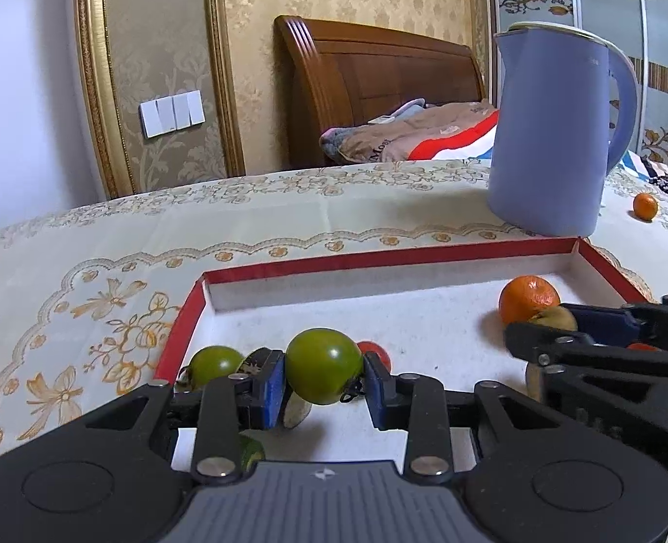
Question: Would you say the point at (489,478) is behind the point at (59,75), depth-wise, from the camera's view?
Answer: No

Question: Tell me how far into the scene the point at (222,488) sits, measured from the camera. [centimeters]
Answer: 5.3 centimetres

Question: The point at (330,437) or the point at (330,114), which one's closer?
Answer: The point at (330,437)

